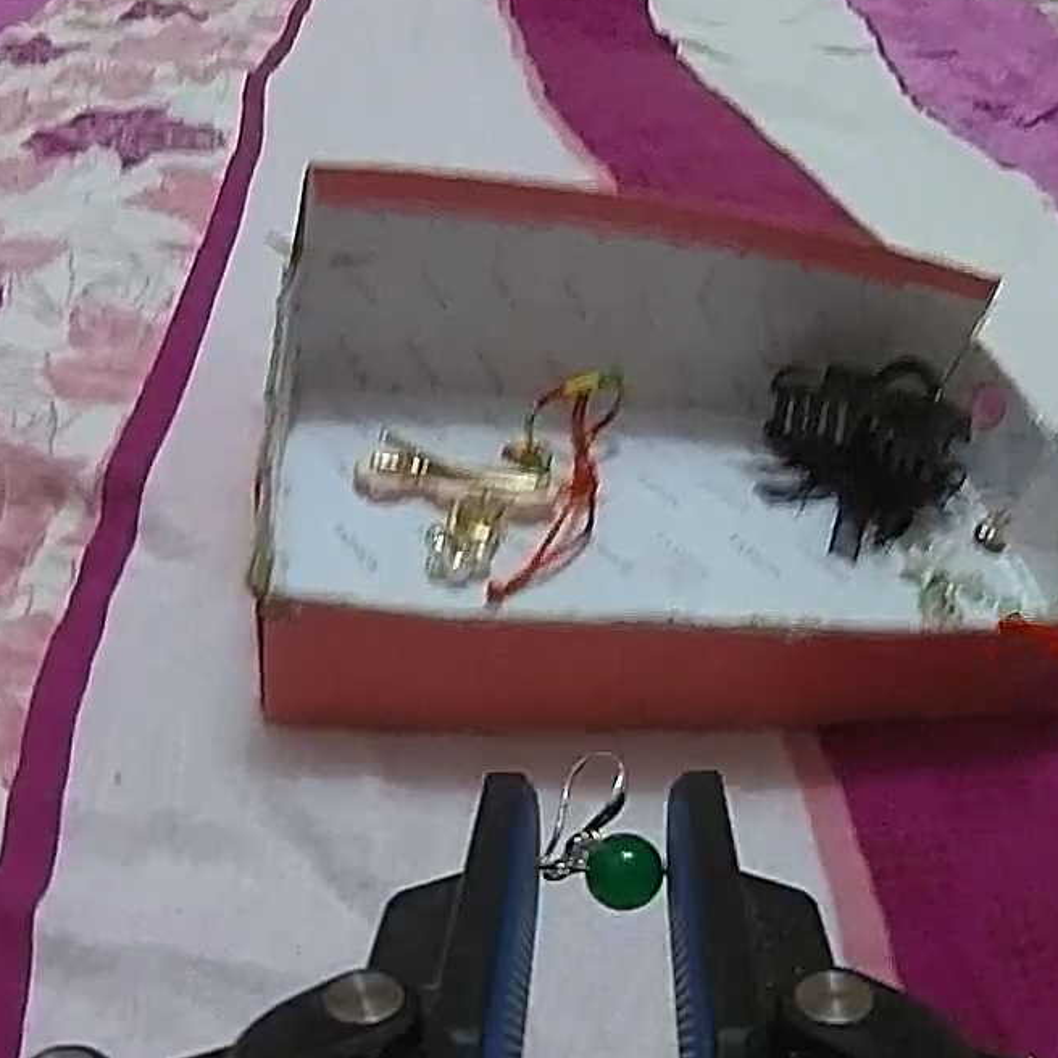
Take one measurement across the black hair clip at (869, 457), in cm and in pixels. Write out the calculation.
Physical size: about 7.5 cm
Edge pixels: (769, 446), (961, 467)
Size in the image = sqrt((961 - 769)^2 + (467 - 446)^2) = 193 px
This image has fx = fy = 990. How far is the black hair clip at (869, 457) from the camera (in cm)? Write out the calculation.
Depth = focal length * physical size / size in the image = 990 * 7.5 / 193 = 38.5 cm
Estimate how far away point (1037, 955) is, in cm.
23.4
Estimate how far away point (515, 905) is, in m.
0.095
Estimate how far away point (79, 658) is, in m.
0.243
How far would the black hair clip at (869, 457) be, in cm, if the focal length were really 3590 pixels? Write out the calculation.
Depth = focal length * physical size / size in the image = 3590 * 7.5 / 193 = 139.5 cm
